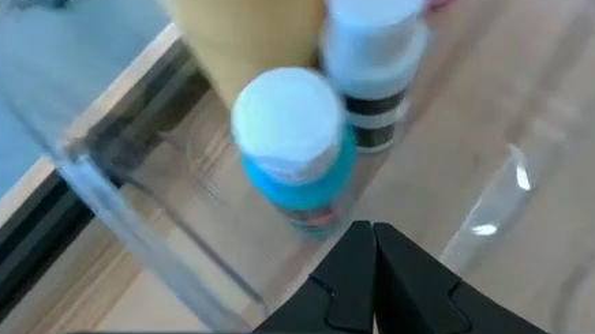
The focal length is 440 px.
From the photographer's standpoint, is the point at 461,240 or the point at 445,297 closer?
the point at 445,297

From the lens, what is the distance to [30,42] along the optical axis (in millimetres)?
257

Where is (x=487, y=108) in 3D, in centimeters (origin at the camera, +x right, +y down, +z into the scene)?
(9.4, -2.9, 21.1)

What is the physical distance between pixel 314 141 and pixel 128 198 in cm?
14.2

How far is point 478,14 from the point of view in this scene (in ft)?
0.743

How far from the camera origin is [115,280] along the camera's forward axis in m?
0.210

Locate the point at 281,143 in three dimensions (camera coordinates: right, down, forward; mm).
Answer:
(-4, -6, 109)

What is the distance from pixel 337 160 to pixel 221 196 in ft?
0.334

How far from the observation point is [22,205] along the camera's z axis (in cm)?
20.8

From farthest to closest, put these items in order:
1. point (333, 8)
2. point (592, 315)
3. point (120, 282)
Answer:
point (120, 282), point (592, 315), point (333, 8)

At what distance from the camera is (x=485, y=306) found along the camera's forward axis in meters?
0.064

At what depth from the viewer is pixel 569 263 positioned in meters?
0.185

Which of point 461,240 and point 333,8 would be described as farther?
point 461,240

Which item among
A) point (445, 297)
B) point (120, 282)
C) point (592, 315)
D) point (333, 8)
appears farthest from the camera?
point (120, 282)

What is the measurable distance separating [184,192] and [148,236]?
2.6 centimetres

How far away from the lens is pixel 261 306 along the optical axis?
0.197m

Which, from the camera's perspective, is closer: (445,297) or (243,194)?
(445,297)

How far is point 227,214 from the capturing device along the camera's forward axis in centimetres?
21.2

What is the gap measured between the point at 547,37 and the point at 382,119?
119 mm

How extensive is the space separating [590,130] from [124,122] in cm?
22.2

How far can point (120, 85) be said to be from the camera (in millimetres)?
220

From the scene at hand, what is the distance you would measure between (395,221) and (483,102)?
0.245 ft

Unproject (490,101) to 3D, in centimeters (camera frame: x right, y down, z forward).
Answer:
(9.5, -3.2, 21.2)
